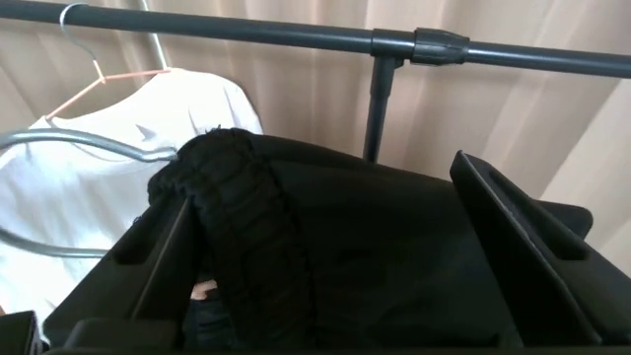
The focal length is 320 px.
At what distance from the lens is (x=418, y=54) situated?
1.035 ft

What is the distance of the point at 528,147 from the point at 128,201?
74.2 cm

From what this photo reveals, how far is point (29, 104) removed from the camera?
2.449 feet

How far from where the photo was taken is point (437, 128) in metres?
0.641

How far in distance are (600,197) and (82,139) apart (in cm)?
94.7

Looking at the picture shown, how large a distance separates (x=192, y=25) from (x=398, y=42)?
229 millimetres

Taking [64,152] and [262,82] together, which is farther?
[262,82]

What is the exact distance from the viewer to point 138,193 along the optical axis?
1.805 feet

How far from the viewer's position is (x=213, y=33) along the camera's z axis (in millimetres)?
361

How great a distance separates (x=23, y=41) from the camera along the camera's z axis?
0.625m

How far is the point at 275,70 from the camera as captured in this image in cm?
59.4

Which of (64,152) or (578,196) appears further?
(578,196)

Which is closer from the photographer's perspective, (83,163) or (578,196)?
(83,163)

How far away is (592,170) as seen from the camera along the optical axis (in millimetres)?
616

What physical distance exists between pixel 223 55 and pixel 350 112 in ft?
0.846

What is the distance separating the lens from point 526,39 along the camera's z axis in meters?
0.488

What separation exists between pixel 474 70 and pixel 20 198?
27.25 inches

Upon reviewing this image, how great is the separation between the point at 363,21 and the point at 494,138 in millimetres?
341

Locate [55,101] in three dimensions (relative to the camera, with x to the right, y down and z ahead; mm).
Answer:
(-575, -170, 711)

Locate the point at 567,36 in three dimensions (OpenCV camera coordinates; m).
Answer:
(0.389, -0.214, 0.483)

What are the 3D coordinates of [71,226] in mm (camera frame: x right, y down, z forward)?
(-356, 73, 469)
